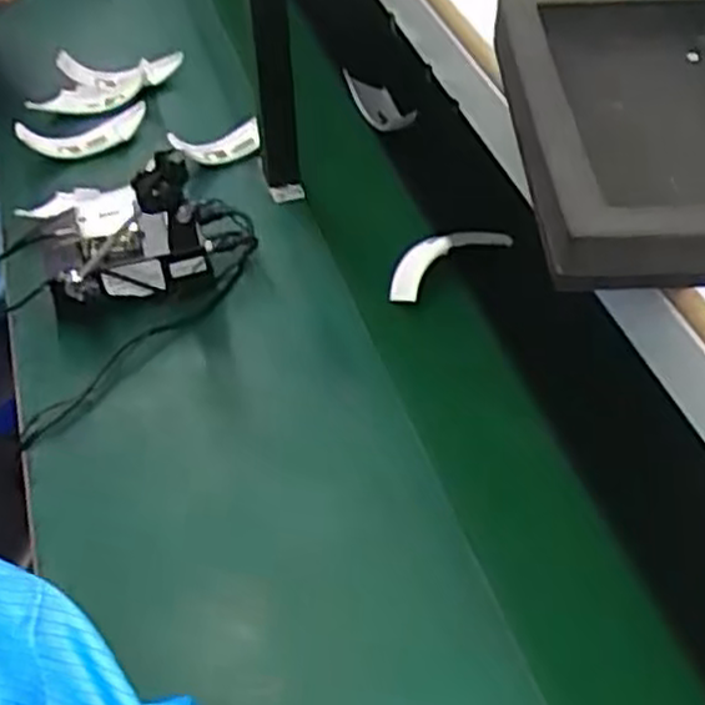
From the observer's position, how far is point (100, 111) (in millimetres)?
1327

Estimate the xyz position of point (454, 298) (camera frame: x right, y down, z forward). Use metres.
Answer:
(0.117, -0.061, 1.016)

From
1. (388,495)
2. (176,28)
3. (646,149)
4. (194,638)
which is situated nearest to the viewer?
(646,149)

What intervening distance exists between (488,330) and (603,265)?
64.0cm

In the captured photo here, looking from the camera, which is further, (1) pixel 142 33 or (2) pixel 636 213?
(1) pixel 142 33

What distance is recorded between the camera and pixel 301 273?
109.6cm

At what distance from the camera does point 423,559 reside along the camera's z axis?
0.832 metres

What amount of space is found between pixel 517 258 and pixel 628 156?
58.7 cm

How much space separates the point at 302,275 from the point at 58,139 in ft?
1.387

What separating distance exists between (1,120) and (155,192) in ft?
1.589

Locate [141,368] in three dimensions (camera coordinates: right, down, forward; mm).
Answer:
(-234, 18, 976)

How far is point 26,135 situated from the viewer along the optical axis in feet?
4.009

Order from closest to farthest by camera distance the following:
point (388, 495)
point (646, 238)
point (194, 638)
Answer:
point (646, 238) < point (194, 638) < point (388, 495)

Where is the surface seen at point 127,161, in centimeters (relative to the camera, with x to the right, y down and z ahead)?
(-31.6, -26.8, 125.2)

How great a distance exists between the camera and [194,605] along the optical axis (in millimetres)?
781

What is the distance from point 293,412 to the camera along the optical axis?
982 mm

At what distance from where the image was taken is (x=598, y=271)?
14.76 inches

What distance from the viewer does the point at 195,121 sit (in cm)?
126.9

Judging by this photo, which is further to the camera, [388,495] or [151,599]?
[388,495]

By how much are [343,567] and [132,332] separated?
36.6cm

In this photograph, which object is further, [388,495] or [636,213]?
[388,495]

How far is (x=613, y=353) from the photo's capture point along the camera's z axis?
3.077 feet

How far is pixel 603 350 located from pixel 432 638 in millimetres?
362
